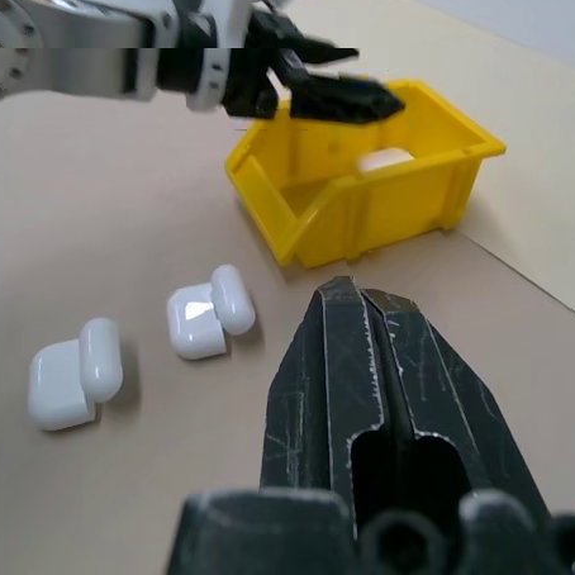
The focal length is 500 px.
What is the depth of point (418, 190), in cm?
36.2
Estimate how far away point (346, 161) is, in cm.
43.3
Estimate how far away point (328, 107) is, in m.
0.296
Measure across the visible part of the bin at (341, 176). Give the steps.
Real size ≈ 19.9 cm
Opposite edges: (241, 197), (503, 144)
Size in pixels = sqrt((503 - 241)^2 + (197 - 144)^2) = 267 px
